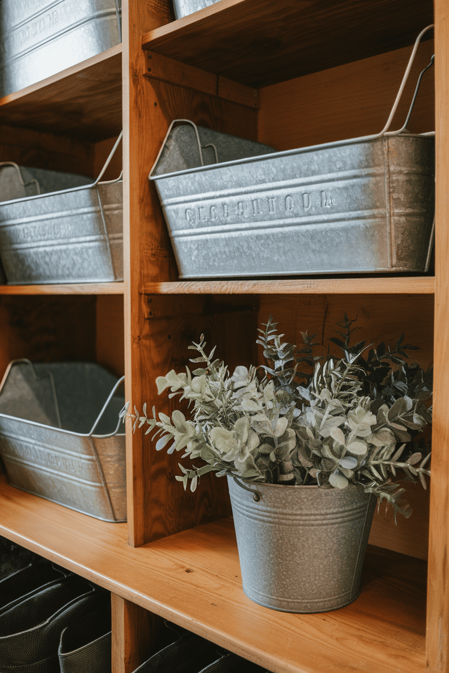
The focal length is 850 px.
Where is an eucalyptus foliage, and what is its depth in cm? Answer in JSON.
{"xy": [301, 417], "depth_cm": 111.1}
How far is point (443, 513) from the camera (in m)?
0.97
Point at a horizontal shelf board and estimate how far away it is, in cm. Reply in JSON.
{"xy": [301, 286], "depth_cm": 109.1}
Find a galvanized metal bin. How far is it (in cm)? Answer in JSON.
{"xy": [299, 205], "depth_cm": 110.8}
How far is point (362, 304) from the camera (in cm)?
136.5
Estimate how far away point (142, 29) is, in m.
1.29
